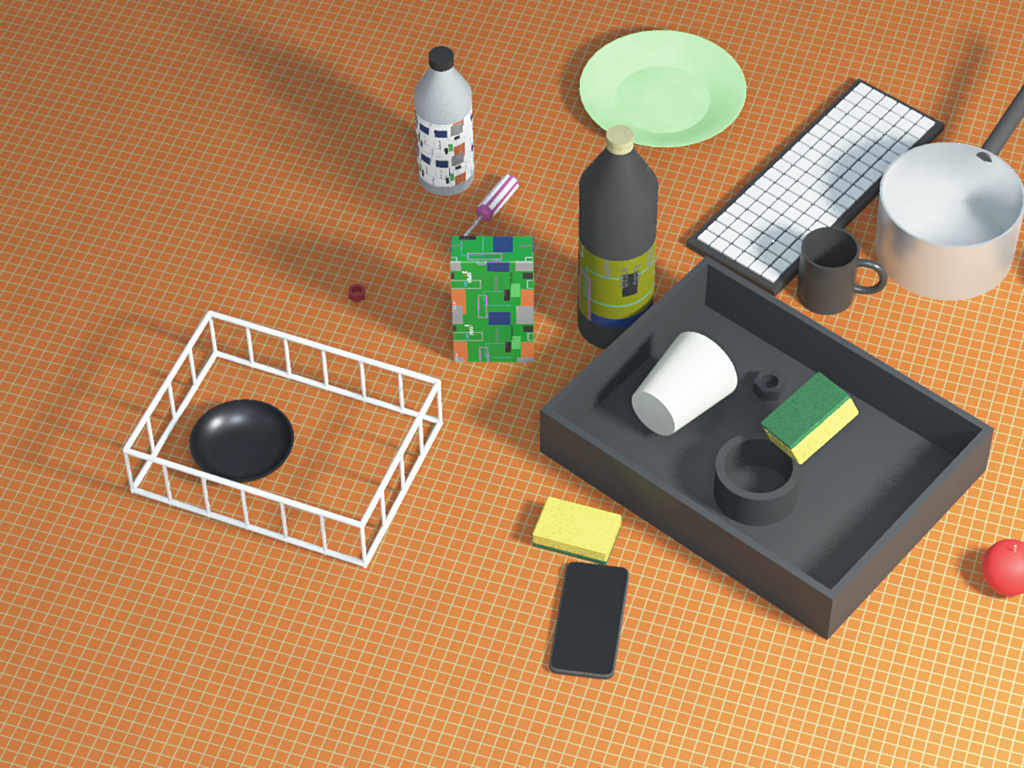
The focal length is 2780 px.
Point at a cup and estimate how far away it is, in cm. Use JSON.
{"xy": [684, 384], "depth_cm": 309.0}
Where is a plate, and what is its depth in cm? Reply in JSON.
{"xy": [663, 87], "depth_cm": 349.8}
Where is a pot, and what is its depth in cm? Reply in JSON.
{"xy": [951, 215], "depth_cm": 335.2}
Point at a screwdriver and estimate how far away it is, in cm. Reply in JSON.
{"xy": [495, 199], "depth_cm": 335.4}
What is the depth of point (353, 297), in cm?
327.3
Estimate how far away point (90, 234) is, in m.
3.35
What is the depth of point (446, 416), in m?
3.17
